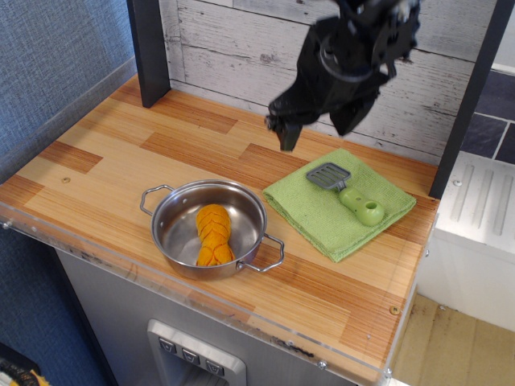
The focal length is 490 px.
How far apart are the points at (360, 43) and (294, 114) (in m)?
0.089
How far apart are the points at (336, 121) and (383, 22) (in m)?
0.168
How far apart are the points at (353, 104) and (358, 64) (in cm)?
8.3
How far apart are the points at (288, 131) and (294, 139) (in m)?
0.019
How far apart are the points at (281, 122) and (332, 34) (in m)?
0.082
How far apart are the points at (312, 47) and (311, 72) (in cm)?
2.1
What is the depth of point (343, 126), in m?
0.435
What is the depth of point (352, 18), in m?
0.306
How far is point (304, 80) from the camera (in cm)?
38.0
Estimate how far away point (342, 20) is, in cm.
31.2
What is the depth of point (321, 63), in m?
0.338
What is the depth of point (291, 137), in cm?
39.3
